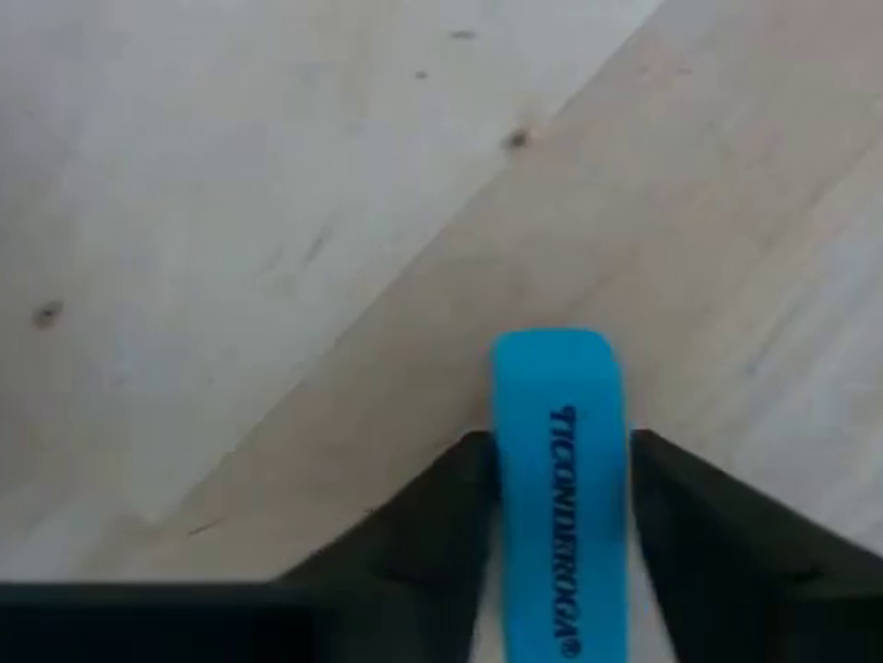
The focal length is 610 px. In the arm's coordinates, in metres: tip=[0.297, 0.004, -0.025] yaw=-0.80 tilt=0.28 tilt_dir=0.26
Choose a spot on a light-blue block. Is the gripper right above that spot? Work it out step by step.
Light-blue block: pixel (554, 507)
Going straight down, the gripper lands at: (554, 452)
Error right in the image ~ -0.005 m
Error up in the image ~ -0.002 m
Image right, in the arm's axes = (cos(yaw), sin(yaw)) = (cos(-0.80), sin(-0.80)) = (0.697, -0.717)
Image up, in the arm's axes = (-sin(yaw), cos(yaw)) = (0.717, 0.697)
Move = error right * image right + error up * image up = -0.005 * (0.697, -0.717) + (-0.002) * (0.717, 0.697) = (-0.005, 0.002) m
Target = tip + move = (0.297, 0.004) + (-0.005, 0.002) = (0.292, 0.006) m
Length of the move = sqrt((-0.005)**2 + 0.002**2) = 0.005 m
Lined up (within 0.02 m)? 0.005 < 0.02, so yes
